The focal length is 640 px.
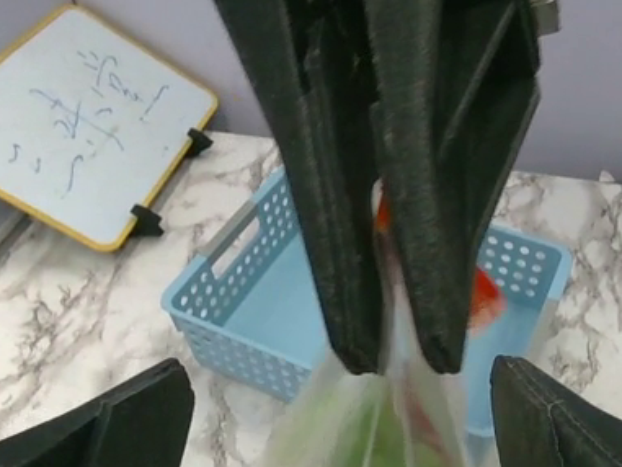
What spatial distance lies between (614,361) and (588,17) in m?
0.355

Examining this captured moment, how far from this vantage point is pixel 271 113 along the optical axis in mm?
118

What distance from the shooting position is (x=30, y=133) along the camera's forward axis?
698 mm

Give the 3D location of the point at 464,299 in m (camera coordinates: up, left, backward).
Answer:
(-0.012, -0.029, -0.117)

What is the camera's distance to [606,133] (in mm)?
743

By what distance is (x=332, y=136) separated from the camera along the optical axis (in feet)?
0.376

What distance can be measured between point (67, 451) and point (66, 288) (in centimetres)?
61.4

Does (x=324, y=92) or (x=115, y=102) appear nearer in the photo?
(x=324, y=92)

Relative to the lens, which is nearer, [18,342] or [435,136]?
[435,136]

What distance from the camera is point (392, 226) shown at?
11.2 centimetres

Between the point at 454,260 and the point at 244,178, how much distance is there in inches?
26.64

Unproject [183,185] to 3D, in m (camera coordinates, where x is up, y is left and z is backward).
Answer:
(0.055, 0.148, -0.778)

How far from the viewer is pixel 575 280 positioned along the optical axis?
0.624 metres

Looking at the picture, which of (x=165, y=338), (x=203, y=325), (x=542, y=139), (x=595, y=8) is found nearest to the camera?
(x=203, y=325)

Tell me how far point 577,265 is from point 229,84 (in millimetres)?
494

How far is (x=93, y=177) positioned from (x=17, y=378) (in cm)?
22.3

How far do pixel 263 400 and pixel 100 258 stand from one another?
0.850ft

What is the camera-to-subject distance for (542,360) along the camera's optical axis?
0.554 meters

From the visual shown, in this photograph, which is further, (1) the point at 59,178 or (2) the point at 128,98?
(2) the point at 128,98

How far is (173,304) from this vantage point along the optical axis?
1.759ft

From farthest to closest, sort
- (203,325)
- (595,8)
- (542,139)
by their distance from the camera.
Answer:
(542,139), (595,8), (203,325)

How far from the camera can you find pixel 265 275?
65.5 centimetres

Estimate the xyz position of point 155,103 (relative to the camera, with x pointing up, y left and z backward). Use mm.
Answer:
(154, 185, -807)
